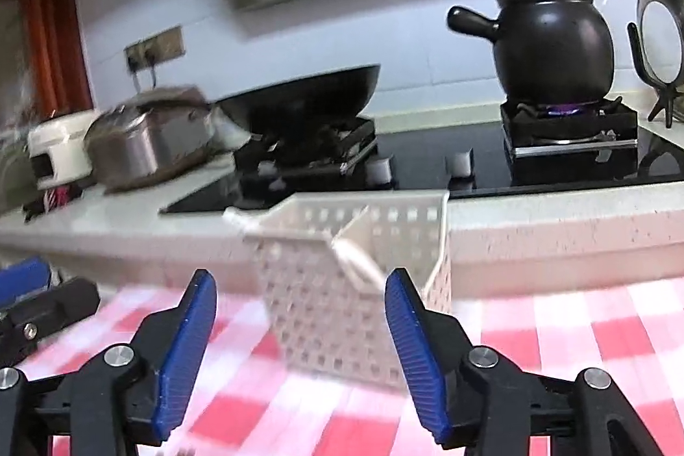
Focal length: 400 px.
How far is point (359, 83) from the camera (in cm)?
62.1
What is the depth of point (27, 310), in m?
0.132
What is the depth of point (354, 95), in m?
0.631
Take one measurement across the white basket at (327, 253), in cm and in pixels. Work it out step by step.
Physical span ≈ 16.0 cm
Edges: (337, 194), (341, 377)
Apparent span = √((341 - 337)² + (377 - 194)²) = 183 px
